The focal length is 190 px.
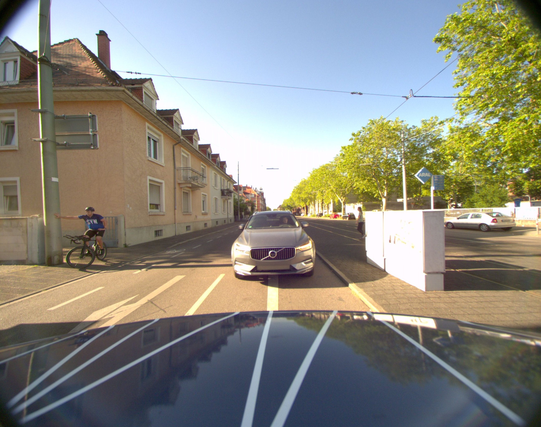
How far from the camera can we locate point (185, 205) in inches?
642

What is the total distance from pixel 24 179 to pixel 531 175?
74951 millimetres

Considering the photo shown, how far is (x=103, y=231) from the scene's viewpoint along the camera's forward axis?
6.56 metres

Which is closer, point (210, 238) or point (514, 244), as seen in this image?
point (514, 244)

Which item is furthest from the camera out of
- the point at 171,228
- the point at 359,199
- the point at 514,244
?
the point at 359,199

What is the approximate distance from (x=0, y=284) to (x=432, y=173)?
38.5 meters

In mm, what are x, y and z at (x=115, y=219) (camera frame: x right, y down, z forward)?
(-7545, 165, 9173)

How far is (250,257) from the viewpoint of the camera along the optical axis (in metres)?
3.65

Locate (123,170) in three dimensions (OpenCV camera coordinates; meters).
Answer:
(-7.25, -2.19, 9.30)

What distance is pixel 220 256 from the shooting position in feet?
25.9

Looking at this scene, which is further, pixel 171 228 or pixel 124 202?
pixel 171 228

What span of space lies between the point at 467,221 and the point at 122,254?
75.5 feet

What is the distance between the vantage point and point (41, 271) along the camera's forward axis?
5.70 metres

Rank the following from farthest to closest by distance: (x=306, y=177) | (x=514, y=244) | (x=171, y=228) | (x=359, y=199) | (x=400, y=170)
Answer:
(x=306, y=177), (x=359, y=199), (x=400, y=170), (x=171, y=228), (x=514, y=244)

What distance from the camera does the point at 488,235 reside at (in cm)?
1237

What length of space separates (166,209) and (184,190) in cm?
344

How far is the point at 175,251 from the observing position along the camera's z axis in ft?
30.9

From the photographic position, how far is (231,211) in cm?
3313

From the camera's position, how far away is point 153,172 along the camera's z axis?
1160cm

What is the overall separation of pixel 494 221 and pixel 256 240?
18.2 m

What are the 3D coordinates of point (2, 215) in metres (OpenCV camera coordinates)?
(-13.38, -0.02, 9.44)

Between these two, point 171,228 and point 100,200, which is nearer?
point 100,200

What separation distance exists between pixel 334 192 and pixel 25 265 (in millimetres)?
52455
